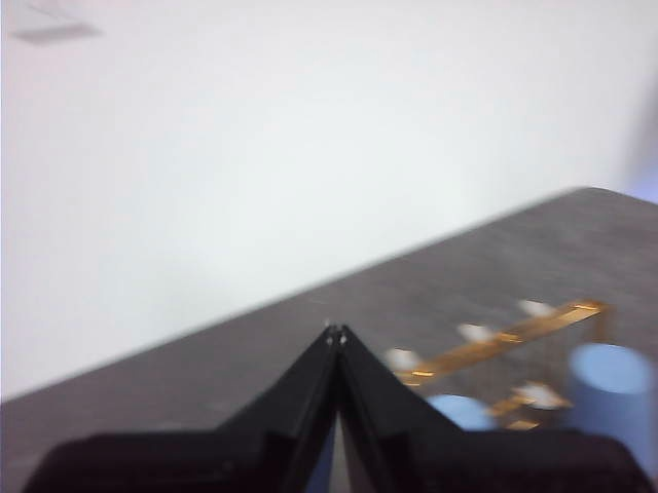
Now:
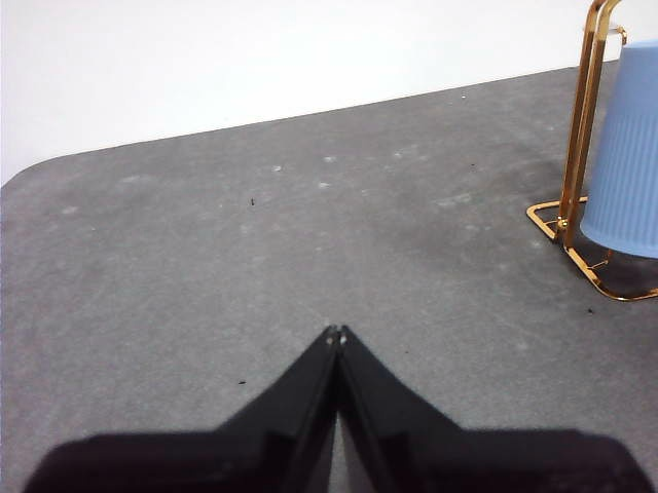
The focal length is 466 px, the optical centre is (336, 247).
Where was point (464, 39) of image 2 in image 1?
[307, 256]
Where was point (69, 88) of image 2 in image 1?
out of view
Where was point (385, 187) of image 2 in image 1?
hidden
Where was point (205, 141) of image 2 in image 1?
[83, 391]
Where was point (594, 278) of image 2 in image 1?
out of view
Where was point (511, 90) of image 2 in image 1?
[351, 295]
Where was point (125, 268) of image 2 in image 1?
out of view
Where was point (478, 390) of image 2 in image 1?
out of view
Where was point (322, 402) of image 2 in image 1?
on the gripper
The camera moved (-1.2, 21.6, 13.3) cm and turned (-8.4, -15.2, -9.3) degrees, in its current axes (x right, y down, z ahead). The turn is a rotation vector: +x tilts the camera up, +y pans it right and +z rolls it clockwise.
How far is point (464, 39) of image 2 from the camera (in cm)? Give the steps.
Same point in image 1: (307, 256)
Lens distortion: small
Without the rotation = (307, 256) rotated by (8.4, 15.2, 9.3) degrees = (437, 192)
Shift in y = 192 - 39 = 153 px
Pixels from centre = 192 - 247 = -55 px
Depth = (focal length * move down - pixels from centre * move ahead) / shift = (466 * 21.6 - (-55) * 13.3) / 153 = (10065.6 - (-731.5)) / 153 = 10797.1 / 153 = 70.6 cm
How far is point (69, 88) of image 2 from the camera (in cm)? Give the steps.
Same point in image 1: out of view, so can't triangulate
Depth ~ 67.2 cm
